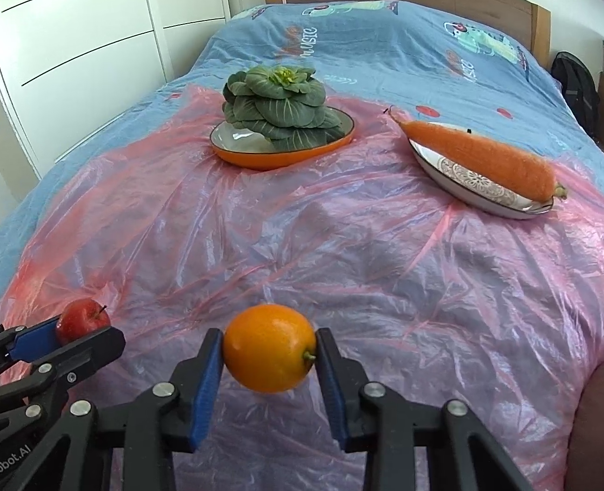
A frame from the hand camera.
Figure out whether the carrot at x=480, y=156 or the orange at x=270, y=347 is nearer the camera.
Answer: The orange.
At what distance from the camera does point x=414, y=224 appear?
Answer: 8.1 inches.
how far away is point x=141, y=219 from the camera in this shot
Answer: 8.8 inches.
What depth does the camera see point x=154, y=161 at?
Answer: 11.9 inches.
